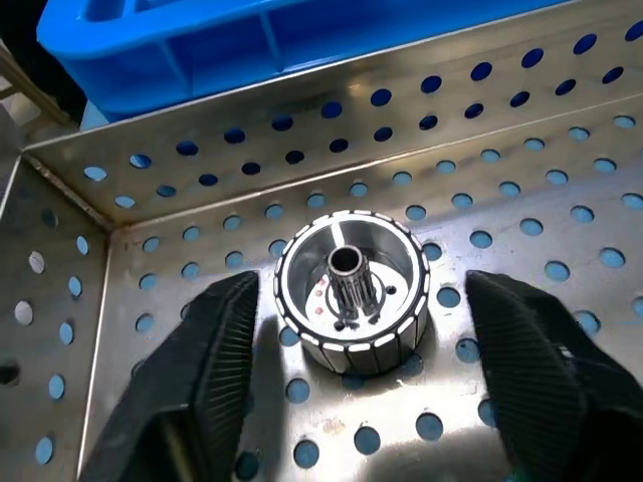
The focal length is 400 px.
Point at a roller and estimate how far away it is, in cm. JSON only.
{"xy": [351, 291], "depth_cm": 8.8}
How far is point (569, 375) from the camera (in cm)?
6.1
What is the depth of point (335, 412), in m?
0.097
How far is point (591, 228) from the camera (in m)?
0.110
